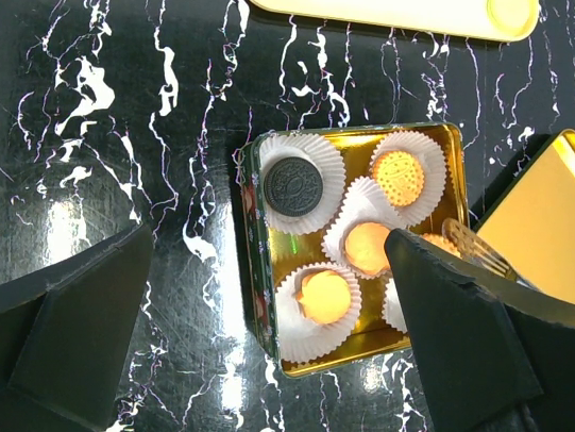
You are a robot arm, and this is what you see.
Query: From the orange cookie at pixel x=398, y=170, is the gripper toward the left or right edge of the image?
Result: Left
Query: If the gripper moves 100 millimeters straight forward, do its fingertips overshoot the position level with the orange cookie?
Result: No
